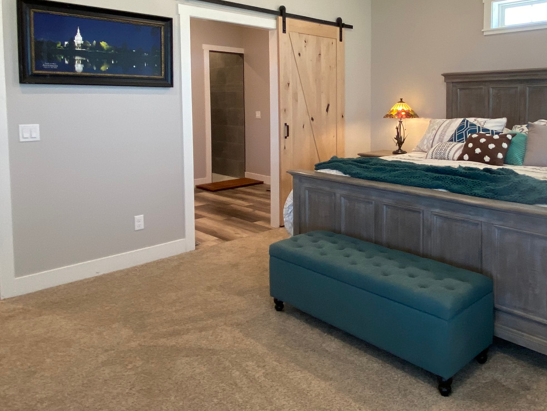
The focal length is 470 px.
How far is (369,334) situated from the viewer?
239cm

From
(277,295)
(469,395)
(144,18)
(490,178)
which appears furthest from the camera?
(144,18)

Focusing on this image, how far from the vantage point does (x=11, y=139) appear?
3.46 meters

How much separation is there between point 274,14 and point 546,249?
11.3 ft

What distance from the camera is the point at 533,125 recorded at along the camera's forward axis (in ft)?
10.7

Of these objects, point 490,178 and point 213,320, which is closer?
point 490,178

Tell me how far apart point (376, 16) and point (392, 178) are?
3.27 metres

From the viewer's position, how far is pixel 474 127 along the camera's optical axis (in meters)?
3.95

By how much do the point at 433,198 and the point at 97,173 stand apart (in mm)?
2552

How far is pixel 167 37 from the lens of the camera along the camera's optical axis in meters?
3.87

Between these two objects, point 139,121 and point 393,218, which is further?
point 139,121

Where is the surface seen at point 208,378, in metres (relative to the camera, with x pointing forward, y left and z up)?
(2.45, 0.26, -0.78)

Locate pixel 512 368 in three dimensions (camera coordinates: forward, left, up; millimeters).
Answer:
(2274, -1186, -790)

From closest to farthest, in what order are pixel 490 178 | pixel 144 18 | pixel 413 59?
pixel 490 178 → pixel 144 18 → pixel 413 59

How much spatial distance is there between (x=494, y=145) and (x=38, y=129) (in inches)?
130

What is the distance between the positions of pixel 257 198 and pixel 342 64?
2.13 m

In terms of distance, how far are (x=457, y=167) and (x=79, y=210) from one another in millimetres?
2759

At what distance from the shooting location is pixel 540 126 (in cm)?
320

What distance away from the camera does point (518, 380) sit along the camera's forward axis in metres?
2.18

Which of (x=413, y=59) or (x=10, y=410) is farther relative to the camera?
(x=413, y=59)

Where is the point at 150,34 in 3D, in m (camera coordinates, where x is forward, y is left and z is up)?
(3.79, 0.94, 1.38)

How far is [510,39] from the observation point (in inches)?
157

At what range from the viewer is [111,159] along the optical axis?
387 centimetres
